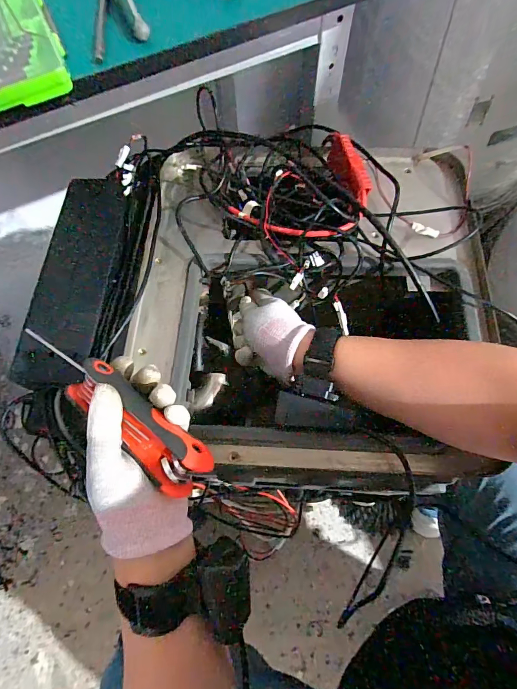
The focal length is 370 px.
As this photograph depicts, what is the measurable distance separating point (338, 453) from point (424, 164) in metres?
0.367

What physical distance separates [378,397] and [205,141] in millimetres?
350

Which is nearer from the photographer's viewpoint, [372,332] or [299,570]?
[372,332]

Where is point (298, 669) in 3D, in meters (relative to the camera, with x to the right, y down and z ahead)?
(0.081, 0.654, 0.739)

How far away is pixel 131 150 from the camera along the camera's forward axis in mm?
476

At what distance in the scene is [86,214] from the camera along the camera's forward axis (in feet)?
1.457

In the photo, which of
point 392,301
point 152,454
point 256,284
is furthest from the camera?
point 256,284

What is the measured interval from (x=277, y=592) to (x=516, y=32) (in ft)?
3.676

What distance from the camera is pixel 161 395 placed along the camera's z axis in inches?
10.37

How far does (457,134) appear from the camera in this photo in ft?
2.330

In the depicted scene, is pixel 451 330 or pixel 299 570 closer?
pixel 451 330

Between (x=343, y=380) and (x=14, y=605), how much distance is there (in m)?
0.949

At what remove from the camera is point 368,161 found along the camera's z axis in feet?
1.388

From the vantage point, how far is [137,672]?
0.919ft

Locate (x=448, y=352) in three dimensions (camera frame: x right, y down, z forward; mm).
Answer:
(151, 6, 292)

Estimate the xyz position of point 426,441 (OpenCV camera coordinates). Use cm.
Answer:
(14.4, 8.3, 31.4)

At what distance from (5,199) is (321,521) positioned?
3.904 ft

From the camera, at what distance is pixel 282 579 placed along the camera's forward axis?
810mm

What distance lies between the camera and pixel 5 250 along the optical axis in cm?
109.8

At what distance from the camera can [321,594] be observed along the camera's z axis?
794 mm

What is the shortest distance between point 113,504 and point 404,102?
2.637ft

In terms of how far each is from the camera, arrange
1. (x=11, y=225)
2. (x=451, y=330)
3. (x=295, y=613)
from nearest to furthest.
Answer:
(x=451, y=330) → (x=295, y=613) → (x=11, y=225)

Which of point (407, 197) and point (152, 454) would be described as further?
point (407, 197)
